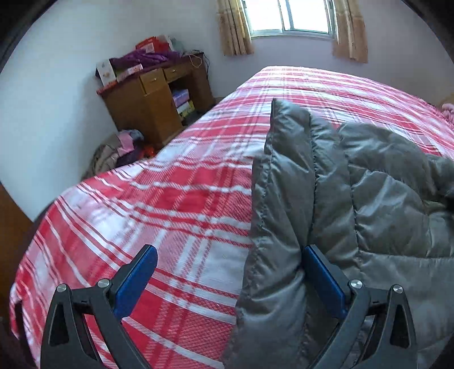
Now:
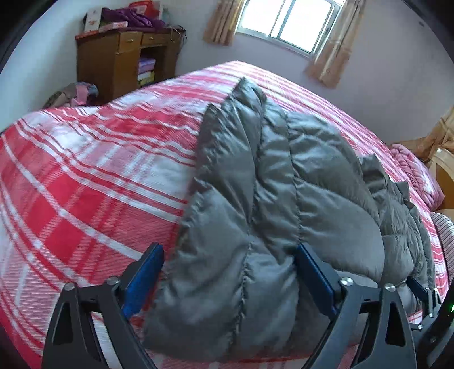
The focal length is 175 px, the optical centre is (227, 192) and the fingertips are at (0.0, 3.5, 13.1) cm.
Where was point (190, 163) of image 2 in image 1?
[250, 243]
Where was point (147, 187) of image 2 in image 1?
[206, 287]
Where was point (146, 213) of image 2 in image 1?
[209, 318]
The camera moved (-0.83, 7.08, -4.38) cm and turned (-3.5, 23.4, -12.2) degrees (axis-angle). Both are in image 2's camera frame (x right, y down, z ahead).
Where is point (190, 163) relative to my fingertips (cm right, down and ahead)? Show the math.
Same point in image 1: (250, 243)
Lens distortion: small
With the camera's turn undone = (250, 243) rotated by (3.5, -23.4, 12.2) degrees = (167, 229)
Disparity in y = 229 - 163 = 66 px
Pixels from centre = 229 - 192 = 37 px
Depth = (focal length · move down - pixels from centre · move ahead) / disparity = (175 · 7.08 - 37 · (-4.38)) / 66 = (1239 - (-162.06)) / 66 = 1401.06 / 66 = 21.2 cm
Right of the camera = (x - centre x) · depth / focal length = (190 - 227) · 21.2 / 175 = -4.5 cm
Down from the camera = (y - centre y) · depth / focal length = (163 - 192) · 21.2 / 175 = -3.5 cm
Offset = (right, down, depth) - fingertips = (-4.5, -3.5, 21.2) - (0.0, 3.5, 13.1) = (-4.5, -7.0, 8.1) cm
Between the fingers? no
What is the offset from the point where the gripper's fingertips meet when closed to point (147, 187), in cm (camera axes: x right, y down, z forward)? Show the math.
Same point in image 1: (206, 287)
Lens distortion: too large to triangulate
Depth ≈ 16.7 cm
Right of the camera ≈ -8.2 cm
Down from the camera ≈ -0.4 cm
Offset = (right, down, depth) - fingertips = (-8.2, -0.4, 16.7) - (0.0, 3.5, 13.1) = (-8.2, -3.9, 3.6) cm
Between the fingers? no
